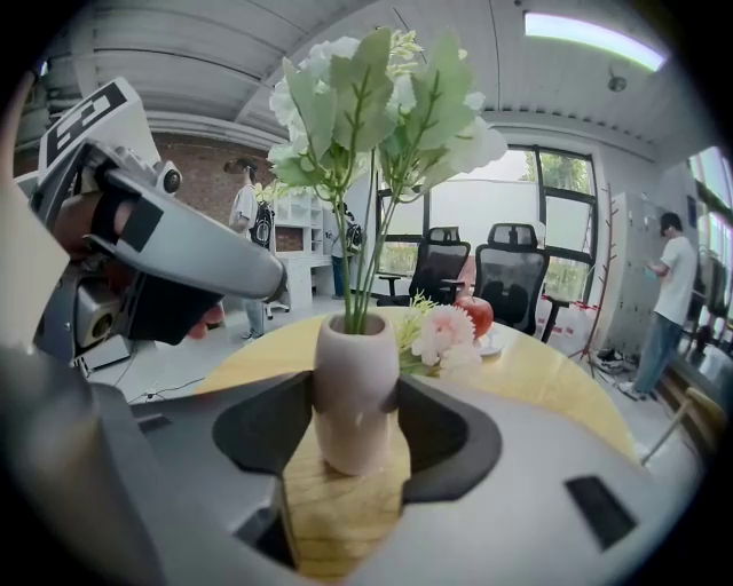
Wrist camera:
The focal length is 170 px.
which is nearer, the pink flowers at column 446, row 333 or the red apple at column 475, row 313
pink flowers
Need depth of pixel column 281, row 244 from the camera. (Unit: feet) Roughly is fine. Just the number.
9
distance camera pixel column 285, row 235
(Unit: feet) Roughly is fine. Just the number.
9
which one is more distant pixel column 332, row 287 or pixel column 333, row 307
pixel column 332, row 287
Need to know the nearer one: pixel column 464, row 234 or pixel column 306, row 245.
pixel column 464, row 234
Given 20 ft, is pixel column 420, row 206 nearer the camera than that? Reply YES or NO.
YES
